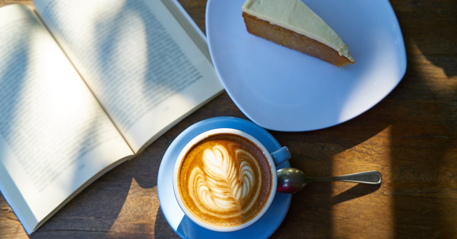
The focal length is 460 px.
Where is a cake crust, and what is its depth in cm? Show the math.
Pixel: (293, 40)
Edges: (242, 17), (352, 63)
Size in the image = √((352 - 242)² + (63 - 17)²) = 119 px
Physical size ≈ 13.8 cm
Distance from the camera = focal length × physical size / size in the image = 460 × 13.8 / 119 = 53.3 cm
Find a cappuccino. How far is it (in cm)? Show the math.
Pixel: (224, 180)
Edges: (177, 184), (273, 177)
Size in the image = √((273 - 177)² + (184 - 177)²) = 96 px
Physical size ≈ 9.9 cm
Distance from the camera = focal length × physical size / size in the image = 460 × 9.9 / 96 = 47.4 cm
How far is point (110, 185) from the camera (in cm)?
53.2
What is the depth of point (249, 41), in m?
0.551
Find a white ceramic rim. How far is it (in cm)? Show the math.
Pixel: (203, 138)
Edges: (192, 138), (258, 220)
Size in the image = √((258 - 192)² + (220 - 138)²) = 105 px
Physical size ≈ 10.5 cm
Distance from the camera = focal length × physical size / size in the image = 460 × 10.5 / 105 = 46.0 cm
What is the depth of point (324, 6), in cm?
54.1
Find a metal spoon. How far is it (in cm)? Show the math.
Pixel: (301, 179)
Edges: (278, 180), (381, 177)
Size in the image = √((381 - 278)² + (180 - 177)²) = 103 px
Physical size ≈ 11.0 cm
Distance from the camera = focal length × physical size / size in the image = 460 × 11.0 / 103 = 49.1 cm
